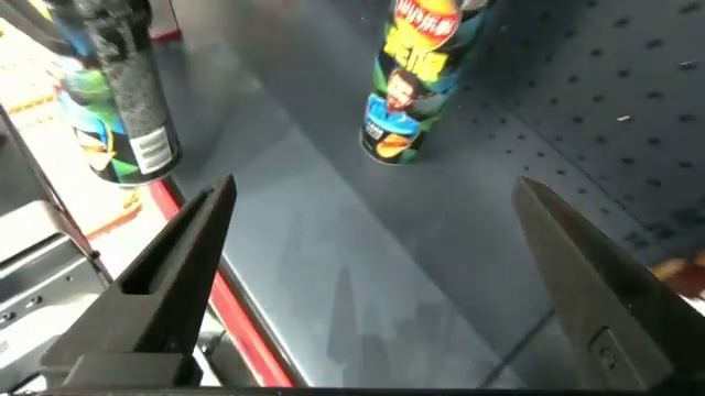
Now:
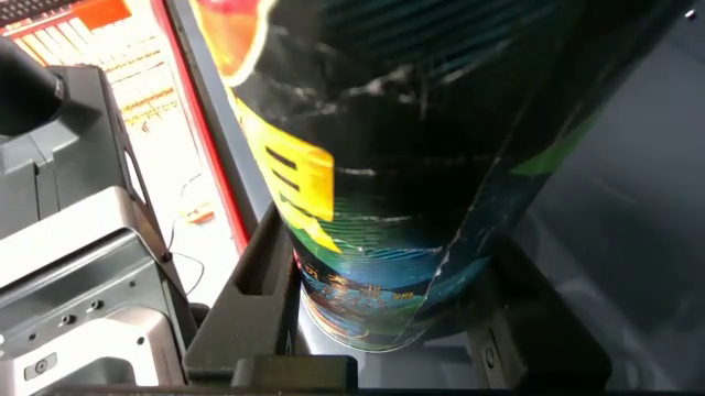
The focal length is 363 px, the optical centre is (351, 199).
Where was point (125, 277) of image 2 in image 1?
[59, 274]
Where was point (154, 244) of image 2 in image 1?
[82, 245]
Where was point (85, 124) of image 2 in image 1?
out of view
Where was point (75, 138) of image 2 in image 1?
out of view
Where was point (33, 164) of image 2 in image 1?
out of view
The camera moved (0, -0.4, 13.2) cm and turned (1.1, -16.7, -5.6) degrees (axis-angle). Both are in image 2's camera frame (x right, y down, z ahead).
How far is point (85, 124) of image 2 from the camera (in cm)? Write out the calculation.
Match in image 1: out of view, so can't triangulate
Depth by eye ≈ 38.7 cm
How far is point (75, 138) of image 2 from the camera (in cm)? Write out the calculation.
Match in image 1: out of view, so can't triangulate
Depth by eye ≈ 38.1 cm
